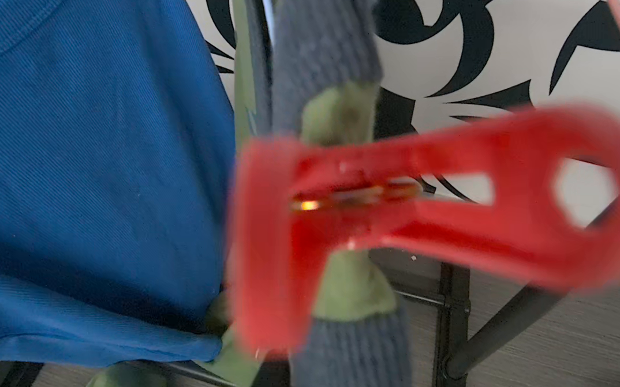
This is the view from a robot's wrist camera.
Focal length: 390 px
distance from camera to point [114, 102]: 30 cm
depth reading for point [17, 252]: 28 cm
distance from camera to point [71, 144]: 28 cm
